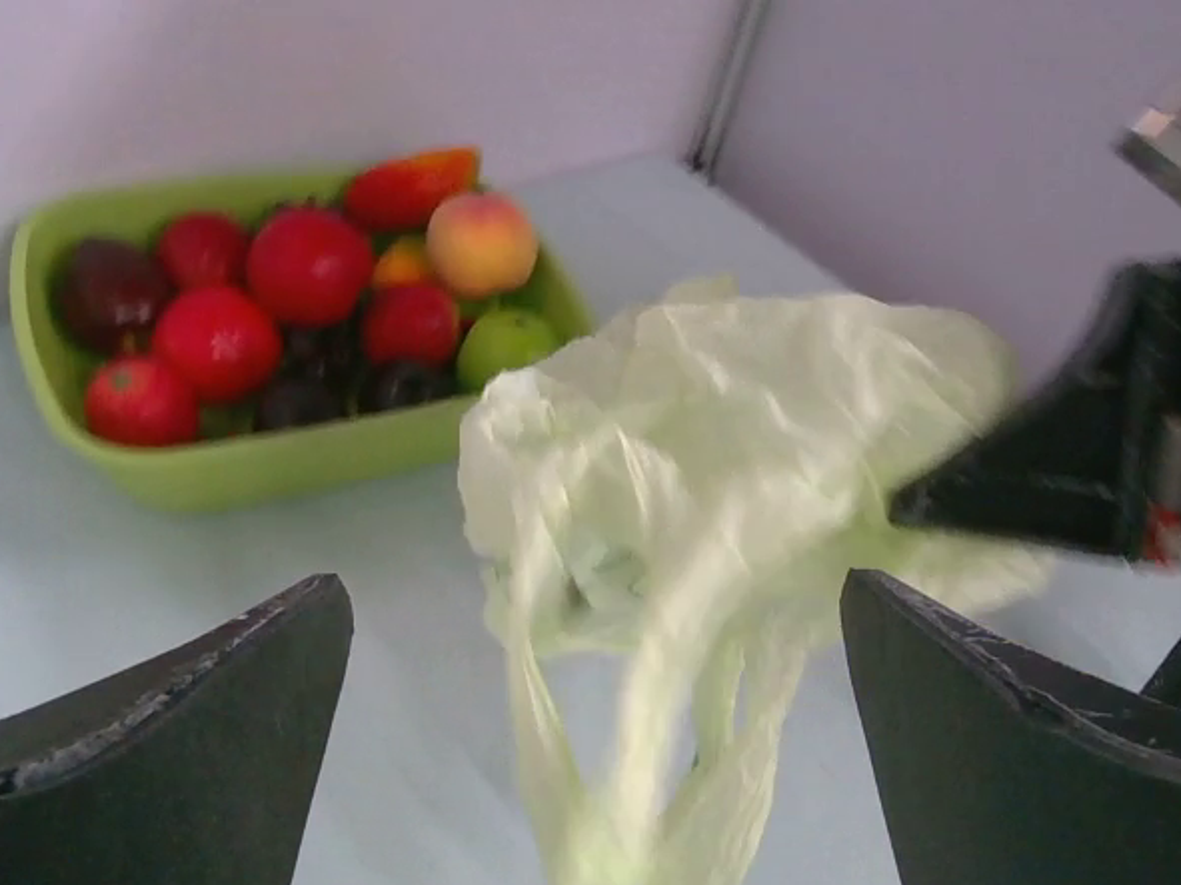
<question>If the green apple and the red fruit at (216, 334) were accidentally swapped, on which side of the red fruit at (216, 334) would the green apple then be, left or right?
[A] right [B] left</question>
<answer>[B] left</answer>
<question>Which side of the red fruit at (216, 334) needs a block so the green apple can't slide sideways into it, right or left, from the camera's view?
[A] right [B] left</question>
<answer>[A] right</answer>
